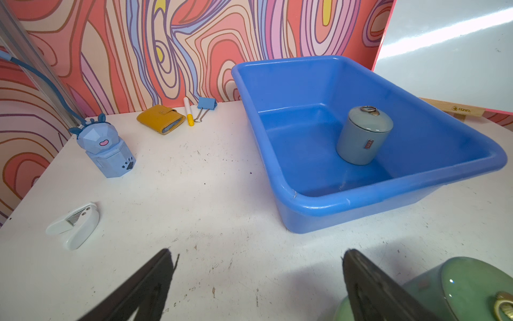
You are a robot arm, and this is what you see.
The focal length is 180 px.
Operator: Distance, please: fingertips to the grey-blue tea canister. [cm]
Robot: 32.2cm
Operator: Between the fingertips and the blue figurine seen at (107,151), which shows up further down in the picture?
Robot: the fingertips
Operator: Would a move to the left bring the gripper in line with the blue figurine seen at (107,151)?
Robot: yes
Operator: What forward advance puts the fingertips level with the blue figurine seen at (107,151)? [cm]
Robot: 23.3cm
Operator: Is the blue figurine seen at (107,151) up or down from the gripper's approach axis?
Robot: down
